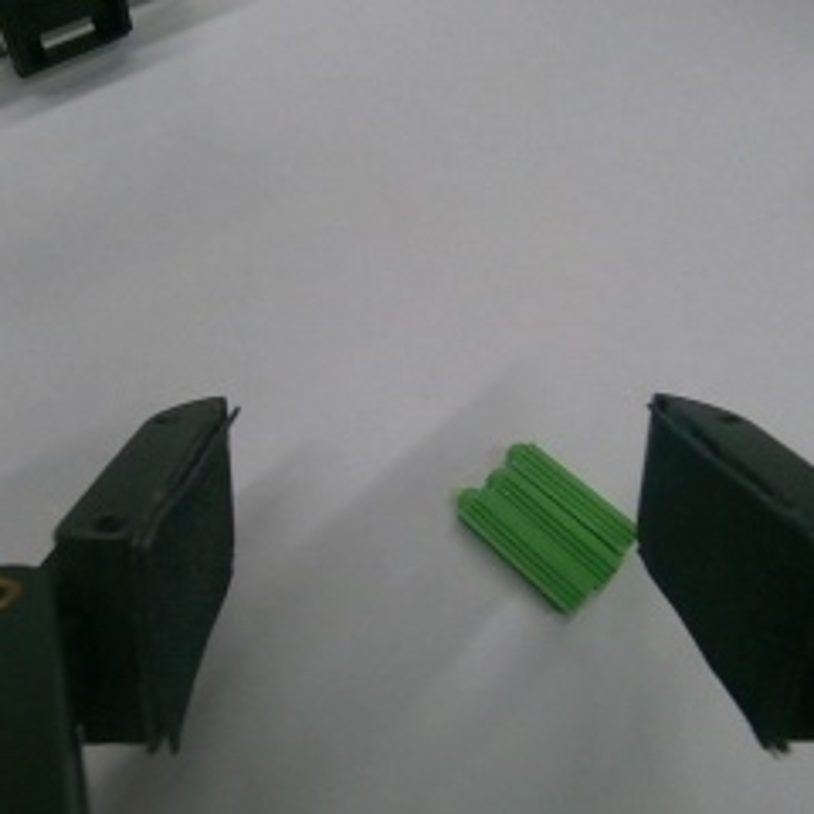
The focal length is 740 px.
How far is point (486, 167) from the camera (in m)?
0.17
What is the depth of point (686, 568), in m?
0.09
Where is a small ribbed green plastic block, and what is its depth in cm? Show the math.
Location: (547, 524)
Edges: (492, 472), (607, 578)
Size in the image = sqrt((607 - 492)^2 + (578 - 472)^2) = 156 px
Real size ≈ 2.6 cm
Depth = focal length * real size / size in the image = 740 * 2.6 / 156 = 12.3 cm
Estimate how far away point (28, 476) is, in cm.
11.6
